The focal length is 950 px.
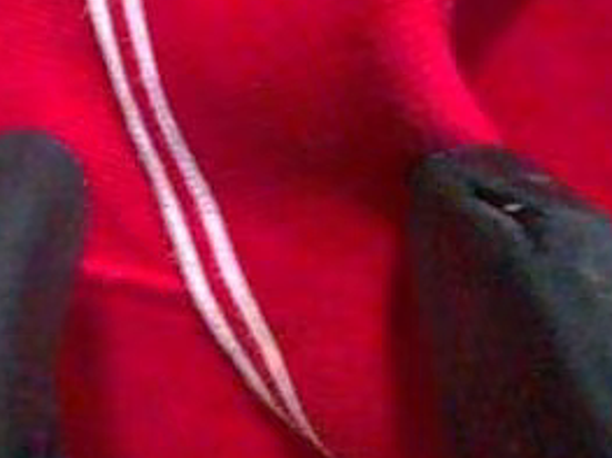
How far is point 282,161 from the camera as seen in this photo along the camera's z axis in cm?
10.3

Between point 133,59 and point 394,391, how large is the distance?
0.046 m

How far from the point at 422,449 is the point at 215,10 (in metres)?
0.051

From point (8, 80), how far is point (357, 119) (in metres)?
0.039

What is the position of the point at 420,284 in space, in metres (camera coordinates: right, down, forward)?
(0.011, 0.005, 0.101)

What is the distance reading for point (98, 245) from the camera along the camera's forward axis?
10.5 cm

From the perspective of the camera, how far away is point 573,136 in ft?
0.370

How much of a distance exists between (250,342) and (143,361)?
0.012 meters

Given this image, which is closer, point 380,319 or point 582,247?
point 582,247

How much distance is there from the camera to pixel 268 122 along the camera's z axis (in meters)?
0.102

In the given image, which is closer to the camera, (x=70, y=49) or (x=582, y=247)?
(x=582, y=247)

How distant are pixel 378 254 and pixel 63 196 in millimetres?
34

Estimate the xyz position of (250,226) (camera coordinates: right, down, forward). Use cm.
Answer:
(-0.6, 0.0, 10.5)

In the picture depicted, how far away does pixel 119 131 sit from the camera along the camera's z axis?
0.104 metres

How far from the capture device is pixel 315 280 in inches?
4.15

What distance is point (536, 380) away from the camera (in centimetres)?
7.2

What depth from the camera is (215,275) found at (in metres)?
0.106

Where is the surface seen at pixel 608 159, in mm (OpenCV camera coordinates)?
(36, -9, 121)

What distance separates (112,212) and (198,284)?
0.012 metres

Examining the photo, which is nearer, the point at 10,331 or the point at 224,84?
the point at 10,331

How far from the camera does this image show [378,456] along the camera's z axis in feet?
0.353
